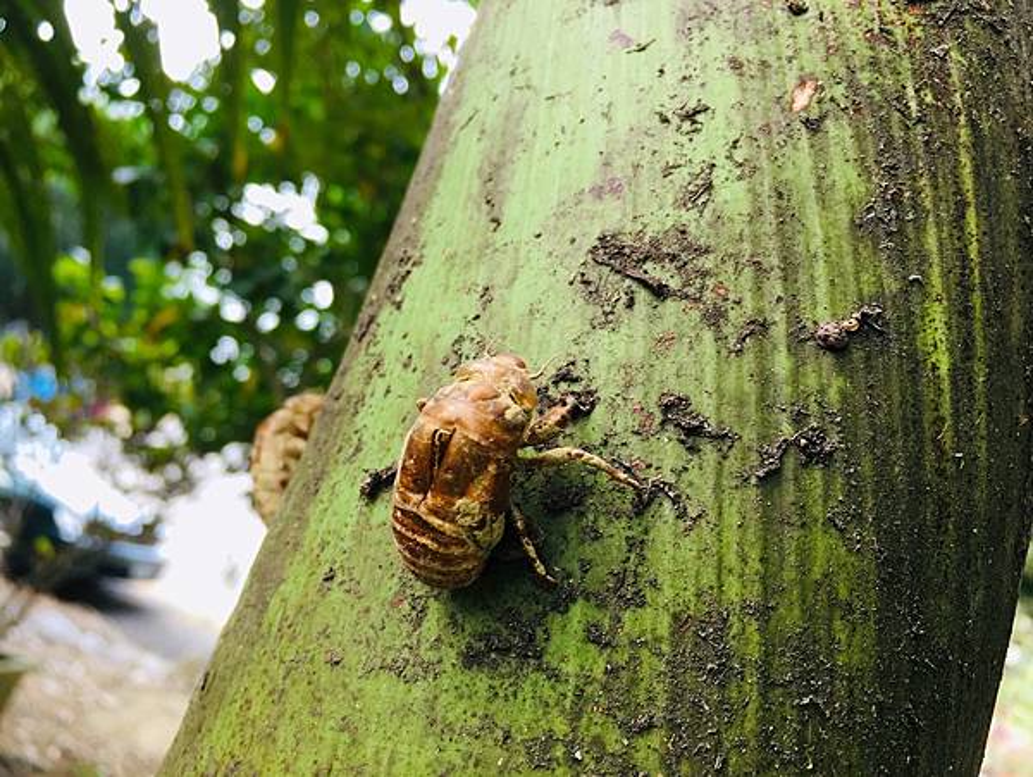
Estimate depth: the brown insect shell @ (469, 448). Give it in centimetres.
About 17.0 cm
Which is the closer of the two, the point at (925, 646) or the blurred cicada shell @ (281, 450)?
The point at (925, 646)
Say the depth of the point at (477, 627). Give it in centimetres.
About 15.9 cm
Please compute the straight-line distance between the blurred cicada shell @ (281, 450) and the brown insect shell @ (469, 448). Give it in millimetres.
About 103 mm
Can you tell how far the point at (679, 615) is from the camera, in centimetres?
About 15.4 cm
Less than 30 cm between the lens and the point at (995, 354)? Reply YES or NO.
YES
